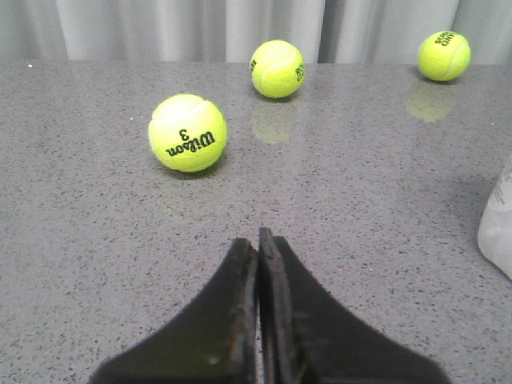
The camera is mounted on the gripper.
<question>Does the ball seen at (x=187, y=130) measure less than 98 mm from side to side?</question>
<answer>yes</answer>
